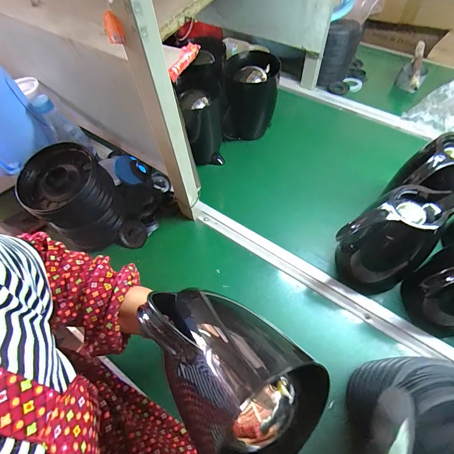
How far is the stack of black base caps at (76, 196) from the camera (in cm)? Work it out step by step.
Edges: (23, 167), (118, 236)
Physical span ≈ 23.5 cm
Span in the image = √((118 − 23)² + (236 − 167)²) = 117 px
Focal length ≈ 280 px
Distance from the camera = focal length × physical span ÷ span in the image = 280 × 23.5 ÷ 117 = 56.2 cm
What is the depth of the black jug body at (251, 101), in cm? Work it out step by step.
Edges: (252, 50), (251, 140)
Physical span ≈ 22.8 cm
Span in the image = √((252 − 251)² + (140 − 50)²) = 90 px
Distance from the camera = focal length × physical span ÷ span in the image = 280 × 22.8 ÷ 90 = 70.9 cm
